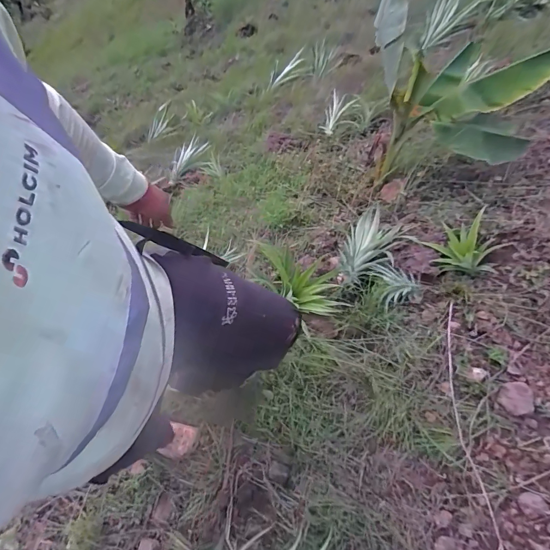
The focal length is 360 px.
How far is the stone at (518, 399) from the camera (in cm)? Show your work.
Edge pixels: (497, 399), (534, 399)
Actual size ≈ 9.6 cm
Size in the image = 534 − 497 = 37 px
Distance from the camera = focal length × actual size ÷ size in the image = 360 × 9.6 ÷ 37 = 93.4 cm
